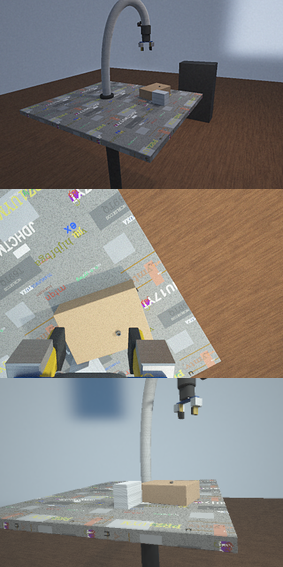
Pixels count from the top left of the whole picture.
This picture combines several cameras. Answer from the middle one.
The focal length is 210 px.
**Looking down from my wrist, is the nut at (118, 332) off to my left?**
nope

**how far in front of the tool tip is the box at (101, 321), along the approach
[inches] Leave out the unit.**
8.7

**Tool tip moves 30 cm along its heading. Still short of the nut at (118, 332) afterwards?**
nope

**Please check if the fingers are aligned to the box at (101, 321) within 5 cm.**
nope

